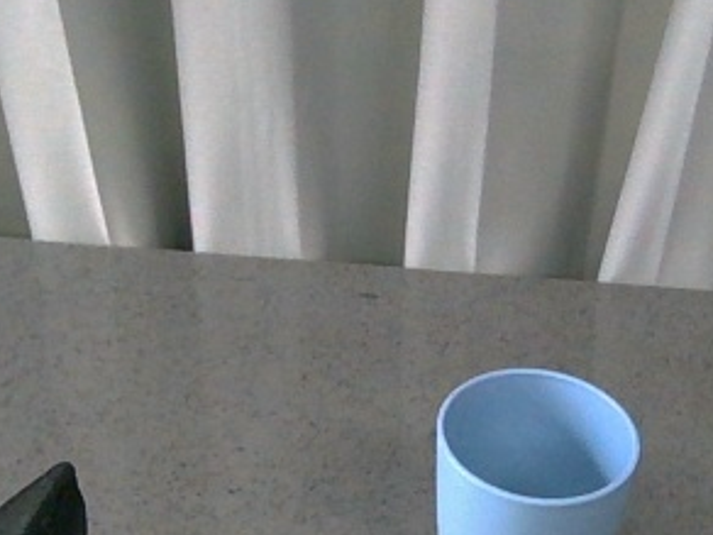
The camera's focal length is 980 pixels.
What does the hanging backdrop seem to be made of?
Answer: Pale, draped fabric
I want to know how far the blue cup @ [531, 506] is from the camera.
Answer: 34.3 centimetres.
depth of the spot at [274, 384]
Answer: 57.0 centimetres.
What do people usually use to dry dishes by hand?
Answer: A dish towel
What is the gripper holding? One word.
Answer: Nothing
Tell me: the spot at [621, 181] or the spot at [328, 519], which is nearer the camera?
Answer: The spot at [328, 519].
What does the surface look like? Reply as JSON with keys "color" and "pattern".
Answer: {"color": "grey-brown", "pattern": "speckled"}
